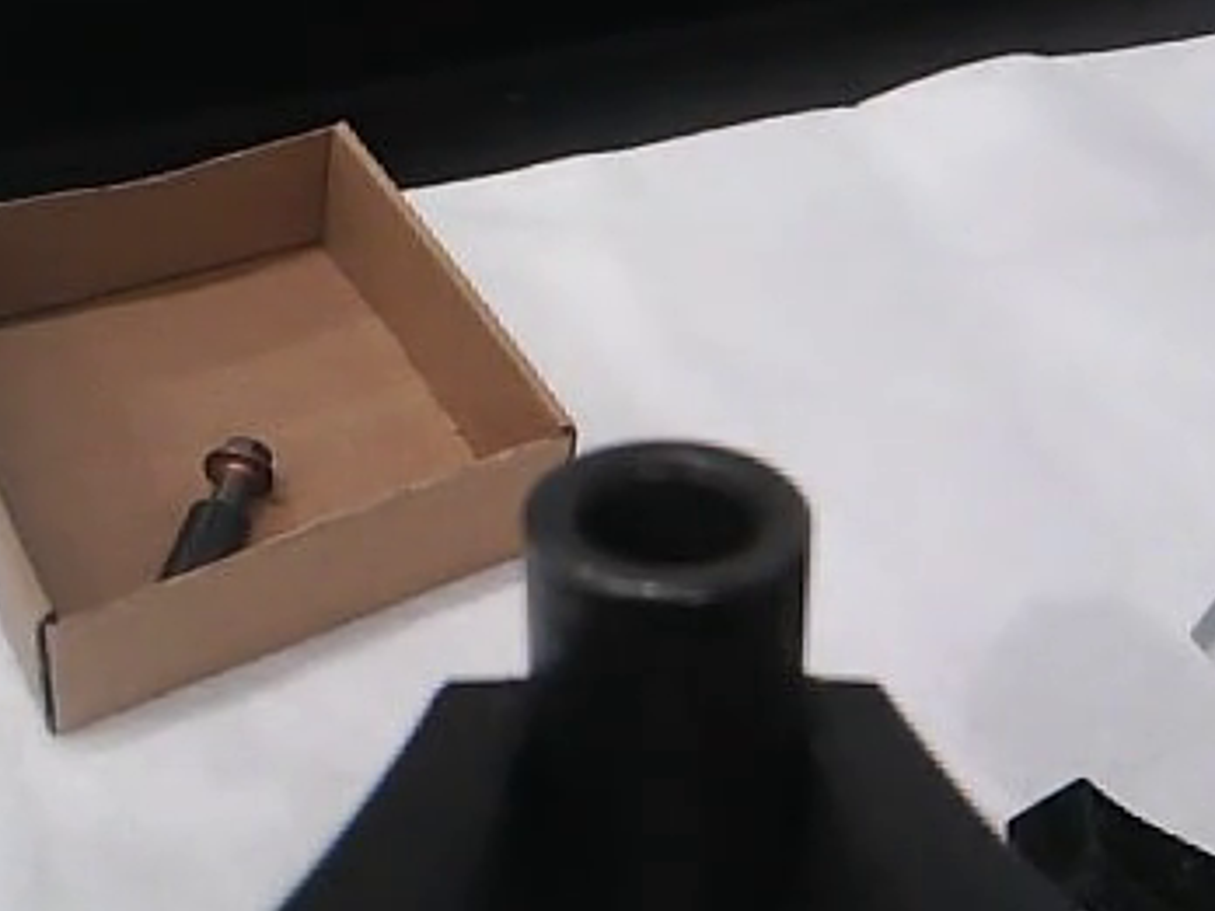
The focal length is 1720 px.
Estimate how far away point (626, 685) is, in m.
0.101
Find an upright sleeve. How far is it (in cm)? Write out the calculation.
Position in the image: (668, 630)
Opposite edges: (525, 726), (804, 726)
Span in pixels = 804 − 525 = 279 px
Real span ≈ 1.7 cm
Distance = focal length × real span / span in pixels = 1720 × 1.7 / 279 = 10.5 cm
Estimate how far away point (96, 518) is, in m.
0.485
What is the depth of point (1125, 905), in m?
0.307
